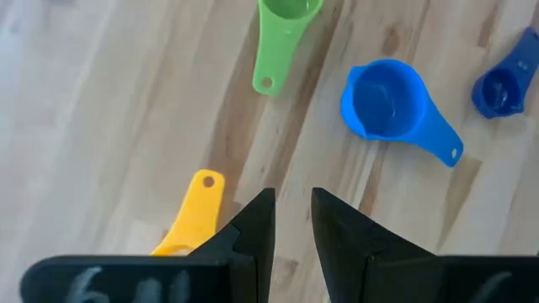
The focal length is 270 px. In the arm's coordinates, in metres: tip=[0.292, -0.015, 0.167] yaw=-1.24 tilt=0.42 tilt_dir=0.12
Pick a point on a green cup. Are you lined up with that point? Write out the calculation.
Green cup: pixel (282, 29)
Where the gripper would land: (265, 182)
Offset right in the picture ~ 0.013 m
Offset up in the picture ~ 0.147 m
Picture right, in the arm's axes = (cos(yaw), sin(yaw)) = (cos(-1.24), sin(-1.24)) = (0.325, -0.946)
Picture up, in the arm's axes = (-sin(yaw), cos(yaw)) = (0.946, 0.325)
Move = offset right * picture right + offset up * picture up = 0.013 * (0.325, -0.946) + 0.147 * (0.946, 0.325) = (0.143, 0.035) m
Goal = tip + move = (0.292, -0.015) + (0.143, 0.035) = (0.435, 0.020) m
Distance to move = sqrt(0.143**2 + 0.035**2) = 0.147 m
Lined up (within 0.02 m)? 0.147 >= 0.02, so no
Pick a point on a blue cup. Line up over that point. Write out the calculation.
Blue cup: pixel (389, 103)
Where the gripper would land: (265, 182)
Offset right in the picture ~ 0.133 m
Offset up in the picture ~ 0.085 m
Picture right, in the arm's axes = (cos(yaw), sin(yaw)) = (cos(-1.24), sin(-1.24)) = (0.325, -0.946)
Picture up, in the arm's axes = (-sin(yaw), cos(yaw)) = (0.946, 0.325)
Move = offset right * picture right + offset up * picture up = 0.133 * (0.325, -0.946) + 0.085 * (0.946, 0.325) = (0.124, -0.098) m
Goal = tip + move = (0.292, -0.015) + (0.124, -0.098) = (0.416, -0.113) m
Distance to move = sqrt(0.124**2 + (-0.098)**2) = 0.158 m
Lined up before the move (within 0.02 m)? 0.158 >= 0.02, so no
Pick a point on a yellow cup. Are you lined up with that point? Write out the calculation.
Yellow cup: pixel (195, 211)
Where the gripper would land: (265, 182)
Offset right in the picture ~ -0.065 m
Offset up in the picture ~ -0.024 m
Picture right, in the arm's axes = (cos(yaw), sin(yaw)) = (cos(-1.24), sin(-1.24)) = (0.325, -0.946)
Picture up, in the arm's axes = (-sin(yaw), cos(yaw)) = (0.946, 0.325)
Move = offset right * picture right + offset up * picture up = -0.065 * (0.325, -0.946) + (-0.024) * (0.946, 0.325) = (-0.044, 0.054) m
Goal = tip + move = (0.292, -0.015) + (-0.044, 0.054) = (0.248, 0.039) m
Distance to move = sqrt((-0.044)**2 + 0.054**2) = 0.070 m
Lined up (within 0.02 m)? 0.070 >= 0.02, so no
